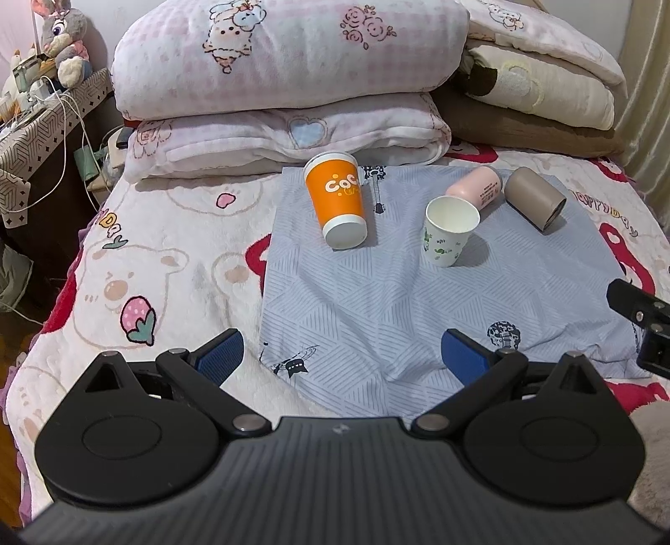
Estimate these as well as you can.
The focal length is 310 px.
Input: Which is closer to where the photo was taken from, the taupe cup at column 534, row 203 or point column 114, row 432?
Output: Point column 114, row 432
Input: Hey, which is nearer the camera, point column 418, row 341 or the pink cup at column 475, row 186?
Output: Point column 418, row 341
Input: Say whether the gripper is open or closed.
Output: open
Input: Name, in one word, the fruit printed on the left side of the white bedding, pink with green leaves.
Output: strawberry
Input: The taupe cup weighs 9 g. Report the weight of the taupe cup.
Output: The taupe cup weighs 9 g.
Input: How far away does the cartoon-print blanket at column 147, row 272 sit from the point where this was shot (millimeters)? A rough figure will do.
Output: Approx. 411 mm
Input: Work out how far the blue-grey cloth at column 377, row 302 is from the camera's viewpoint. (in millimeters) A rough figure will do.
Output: Approx. 385 mm
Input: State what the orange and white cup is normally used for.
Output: holding drinks
